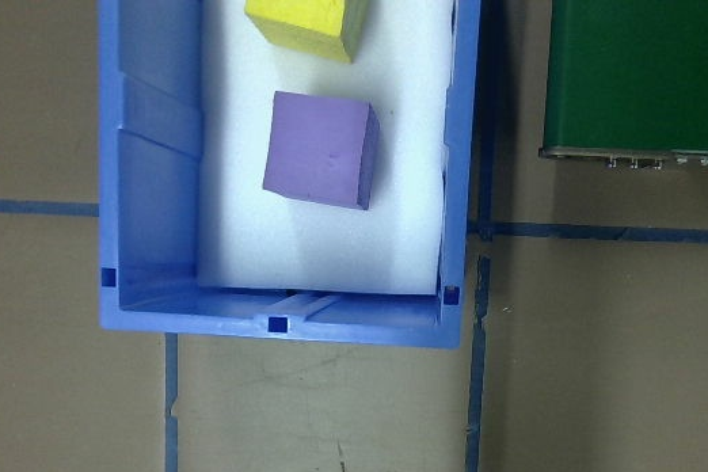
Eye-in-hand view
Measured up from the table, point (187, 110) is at 0.059 metres.
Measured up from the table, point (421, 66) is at 0.032 metres.
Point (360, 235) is 0.035 metres above the table.
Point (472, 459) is 0.000 metres above the table.
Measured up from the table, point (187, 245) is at 0.050 metres.
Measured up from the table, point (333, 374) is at 0.000 metres.
